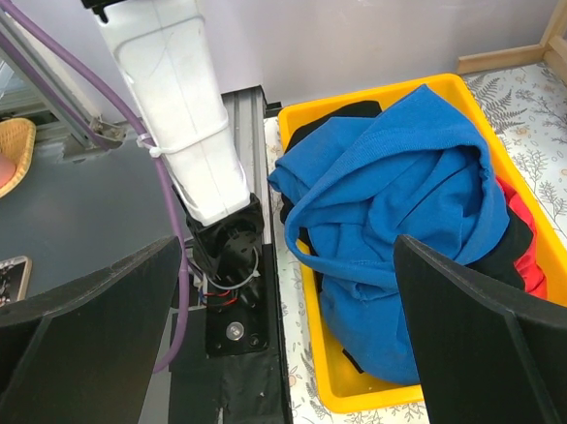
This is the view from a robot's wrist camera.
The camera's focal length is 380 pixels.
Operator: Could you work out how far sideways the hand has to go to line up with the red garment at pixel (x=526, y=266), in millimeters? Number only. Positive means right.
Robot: +221
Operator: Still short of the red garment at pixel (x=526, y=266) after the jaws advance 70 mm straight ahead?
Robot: yes
